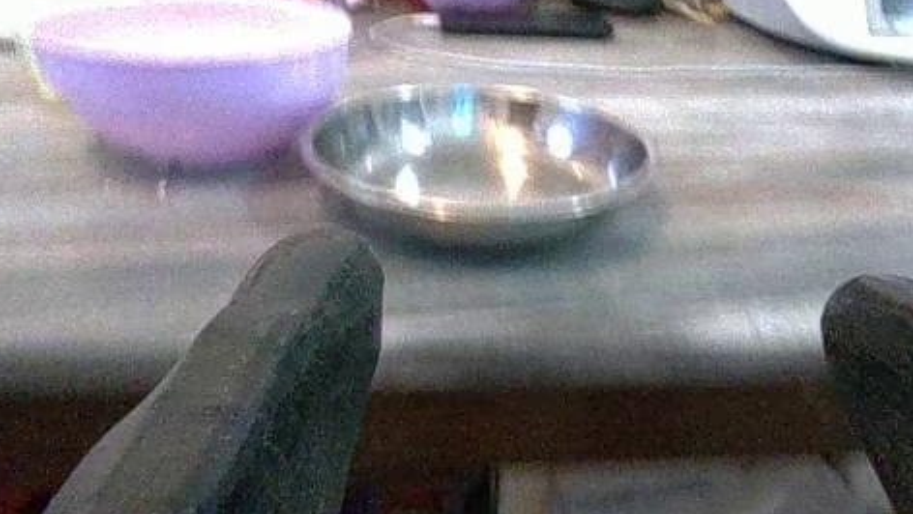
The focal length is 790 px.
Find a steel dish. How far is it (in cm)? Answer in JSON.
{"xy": [476, 153], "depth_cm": 37.9}
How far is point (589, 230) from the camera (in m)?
0.337
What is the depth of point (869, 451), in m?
0.094
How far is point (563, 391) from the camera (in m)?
0.275
